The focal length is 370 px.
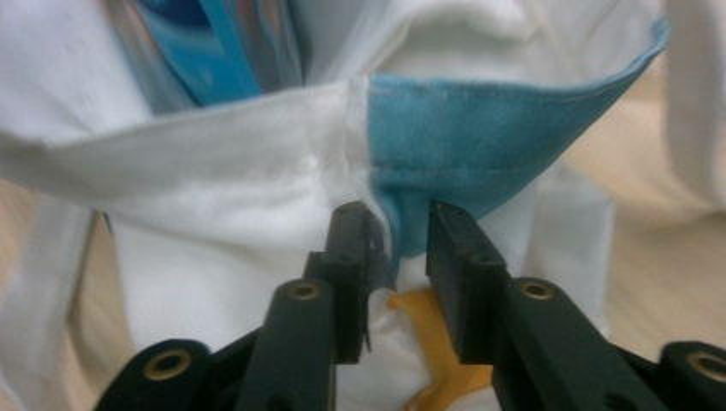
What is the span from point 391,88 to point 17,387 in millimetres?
195

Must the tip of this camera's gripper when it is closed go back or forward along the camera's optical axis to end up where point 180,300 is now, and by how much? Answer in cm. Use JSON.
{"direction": "forward", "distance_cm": 4.0}

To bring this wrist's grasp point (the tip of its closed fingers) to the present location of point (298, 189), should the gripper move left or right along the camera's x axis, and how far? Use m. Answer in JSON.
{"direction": "left", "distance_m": 0.032}

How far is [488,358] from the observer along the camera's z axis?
0.075 metres

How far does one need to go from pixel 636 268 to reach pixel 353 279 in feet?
0.513

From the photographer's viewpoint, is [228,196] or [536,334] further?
[228,196]

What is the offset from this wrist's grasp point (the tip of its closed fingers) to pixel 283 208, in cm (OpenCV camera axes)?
(-3.9, -0.5, 2.8)

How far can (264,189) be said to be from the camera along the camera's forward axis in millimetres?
137

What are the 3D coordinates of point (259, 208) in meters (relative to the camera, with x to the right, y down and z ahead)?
(-0.039, 0.001, 0.140)

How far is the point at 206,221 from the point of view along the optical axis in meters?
0.140

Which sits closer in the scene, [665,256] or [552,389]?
[552,389]

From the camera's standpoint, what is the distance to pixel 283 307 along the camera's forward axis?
63 mm

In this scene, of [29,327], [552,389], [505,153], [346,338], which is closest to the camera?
[552,389]

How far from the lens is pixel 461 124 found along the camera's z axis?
0.318 feet

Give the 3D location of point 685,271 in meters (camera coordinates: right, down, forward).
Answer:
(0.144, 0.030, 0.165)

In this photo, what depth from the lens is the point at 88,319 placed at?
0.552 ft

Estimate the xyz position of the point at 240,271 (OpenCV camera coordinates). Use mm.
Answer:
(-51, 28, 155)

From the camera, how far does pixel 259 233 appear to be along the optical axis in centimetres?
14.3

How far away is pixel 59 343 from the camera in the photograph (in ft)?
0.536

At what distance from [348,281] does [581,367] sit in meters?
0.040

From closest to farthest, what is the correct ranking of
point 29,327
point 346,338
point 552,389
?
1. point 552,389
2. point 346,338
3. point 29,327

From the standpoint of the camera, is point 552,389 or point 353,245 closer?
point 552,389

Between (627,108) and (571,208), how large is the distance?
0.271 ft

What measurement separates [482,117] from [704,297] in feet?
0.493

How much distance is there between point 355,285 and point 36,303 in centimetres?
18.1

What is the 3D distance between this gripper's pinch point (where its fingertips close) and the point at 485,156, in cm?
3.7

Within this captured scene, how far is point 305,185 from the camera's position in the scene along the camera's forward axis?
137 millimetres
